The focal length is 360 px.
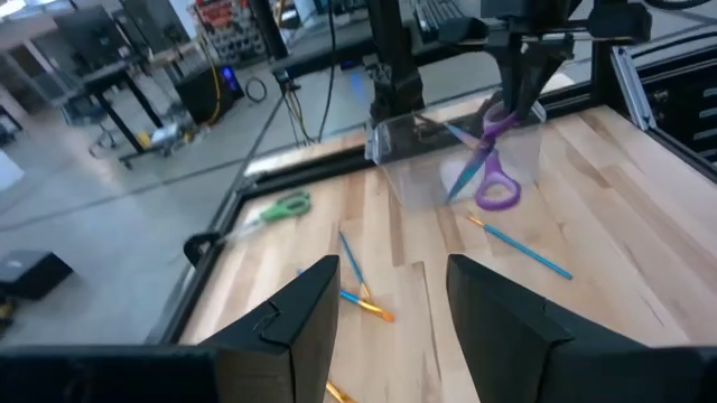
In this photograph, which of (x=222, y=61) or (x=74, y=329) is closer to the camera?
(x=74, y=329)

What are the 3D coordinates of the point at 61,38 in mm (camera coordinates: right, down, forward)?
(-3081, -1707, 3683)

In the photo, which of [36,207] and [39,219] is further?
[36,207]

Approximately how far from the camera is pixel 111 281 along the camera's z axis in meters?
2.424

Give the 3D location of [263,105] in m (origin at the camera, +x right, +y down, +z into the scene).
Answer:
(-1.222, -1.243, 4.535)

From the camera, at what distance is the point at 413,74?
629 mm

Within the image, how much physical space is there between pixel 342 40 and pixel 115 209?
327.3 cm

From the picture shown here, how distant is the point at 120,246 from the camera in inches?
109.37

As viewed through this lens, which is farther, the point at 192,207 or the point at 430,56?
the point at 192,207

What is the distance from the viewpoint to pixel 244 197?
2.578 ft

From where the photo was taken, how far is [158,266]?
7.832 ft

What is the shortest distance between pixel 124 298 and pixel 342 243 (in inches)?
88.33

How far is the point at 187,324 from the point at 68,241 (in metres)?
3.486

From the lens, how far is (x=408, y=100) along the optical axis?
0.648m

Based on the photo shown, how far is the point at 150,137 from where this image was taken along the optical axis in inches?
174.56

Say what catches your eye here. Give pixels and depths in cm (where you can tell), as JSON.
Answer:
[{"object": "purple-handled scissors", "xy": [491, 168]}, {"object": "black frame rail", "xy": [213, 242], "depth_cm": 66.7}, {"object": "blue paintbrush", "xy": [521, 246], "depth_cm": 45.2}, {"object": "clear container", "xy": [409, 141]}]

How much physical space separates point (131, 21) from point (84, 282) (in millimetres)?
3350

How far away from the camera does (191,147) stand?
4149mm
